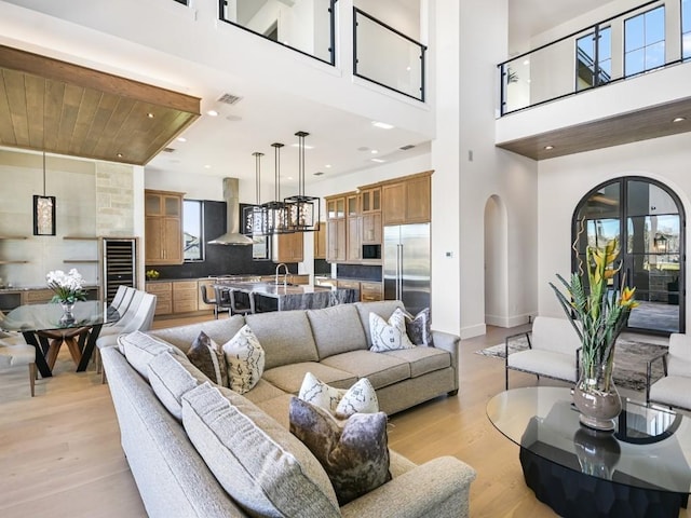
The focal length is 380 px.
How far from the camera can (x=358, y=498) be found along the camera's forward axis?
1255 mm

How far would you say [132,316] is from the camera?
4.67m

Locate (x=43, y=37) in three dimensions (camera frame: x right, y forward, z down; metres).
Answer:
(-2.66, 3.36, -1.96)

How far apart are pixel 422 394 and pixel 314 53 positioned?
4.33 meters

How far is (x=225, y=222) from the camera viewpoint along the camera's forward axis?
9.48 meters

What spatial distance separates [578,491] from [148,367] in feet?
7.46

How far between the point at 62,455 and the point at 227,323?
1369 mm

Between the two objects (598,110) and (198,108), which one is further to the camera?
(598,110)

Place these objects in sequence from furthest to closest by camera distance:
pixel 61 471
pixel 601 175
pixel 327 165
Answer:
pixel 327 165, pixel 601 175, pixel 61 471

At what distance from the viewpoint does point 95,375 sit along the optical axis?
14.1 feet

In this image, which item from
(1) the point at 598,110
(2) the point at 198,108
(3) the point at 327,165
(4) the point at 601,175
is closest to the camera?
(2) the point at 198,108

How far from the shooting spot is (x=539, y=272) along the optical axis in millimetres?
7723

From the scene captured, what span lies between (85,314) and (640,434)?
5179mm

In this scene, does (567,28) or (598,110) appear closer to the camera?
(598,110)

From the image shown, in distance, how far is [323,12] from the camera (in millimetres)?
5168

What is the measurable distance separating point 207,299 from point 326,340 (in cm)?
451

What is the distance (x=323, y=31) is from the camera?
5.09 m

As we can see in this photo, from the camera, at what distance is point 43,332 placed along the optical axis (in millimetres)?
4148

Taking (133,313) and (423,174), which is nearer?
(133,313)

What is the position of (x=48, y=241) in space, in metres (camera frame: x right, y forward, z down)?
(-5.25, 6.73, -0.31)

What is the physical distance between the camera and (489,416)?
2.37 meters

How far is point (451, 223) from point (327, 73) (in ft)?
9.45

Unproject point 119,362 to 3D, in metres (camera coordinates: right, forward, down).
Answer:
(-1.28, 2.16, 0.58)
